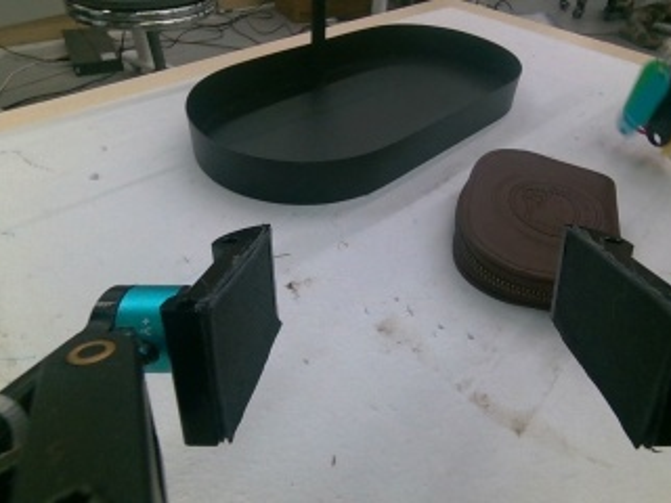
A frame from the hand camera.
- Distance from camera to point (124,107) minus distance to the pouch at pixel (539,214): what is it? Use a full sentence.
- Seen from the camera, point (124,107) lies further off than the pouch at pixel (539,214) by about 5.2 inches.
- Taking point (588,353) as the closer one, how much farther is the keys at pixel (665,99)? Use a full sentence.
- Along the optical axis, the keys at pixel (665,99) are offset behind point (588,353) by 7.7 inches.
- Tell me the distance from the camera to point (242,346). Use a full sentence.
- The scene depth at point (242,346) is 3.5 inches.
- Is point (74,386) further away from the camera than point (409,151)?
- no
